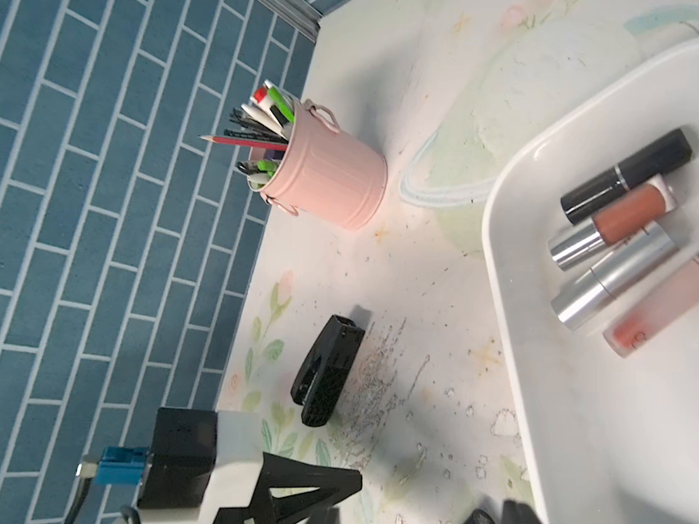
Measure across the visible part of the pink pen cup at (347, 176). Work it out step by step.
True span: about 11.5 cm
Edges: (285, 151), (384, 192)
Span in pixels = sqrt((384 - 285)^2 + (192 - 151)^2) = 107 px
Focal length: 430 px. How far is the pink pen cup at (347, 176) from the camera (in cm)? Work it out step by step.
Depth = focal length * true span / span in pixels = 430 * 11.5 / 107 = 46.2 cm
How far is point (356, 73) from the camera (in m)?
0.575
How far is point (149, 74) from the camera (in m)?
0.614
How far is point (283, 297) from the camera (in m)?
0.575
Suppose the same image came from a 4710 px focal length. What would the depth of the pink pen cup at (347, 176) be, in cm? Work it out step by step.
Depth = focal length * true span / span in pixels = 4710 * 11.5 / 107 = 506.2 cm
